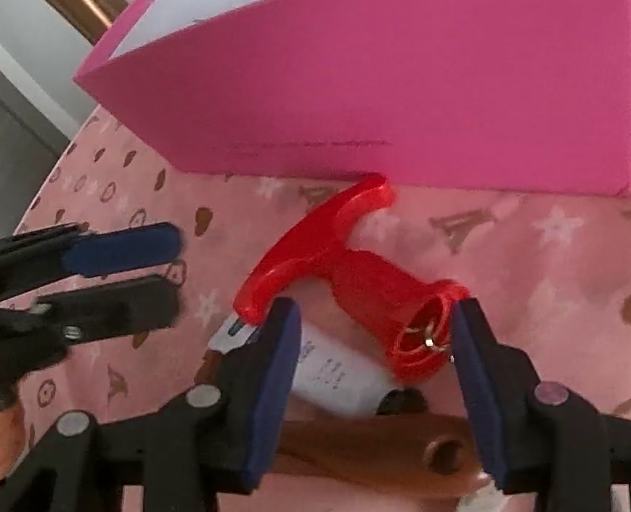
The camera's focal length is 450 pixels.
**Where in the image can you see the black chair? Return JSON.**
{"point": null}

**is there a white tube here
Return JSON.**
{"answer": true}

**How far off is point (375, 2) from whoever took this picture in centimeters? Return JSON.**
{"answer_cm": 10.5}

**I'd like the distance from the camera to point (66, 241). Answer in centimeters. Return JSON.**
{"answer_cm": 18.7}

**Which of these two is further from the camera: point (456, 35), the open pink box near (427, 85)? Return JSON.**
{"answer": "open pink box near (427, 85)"}

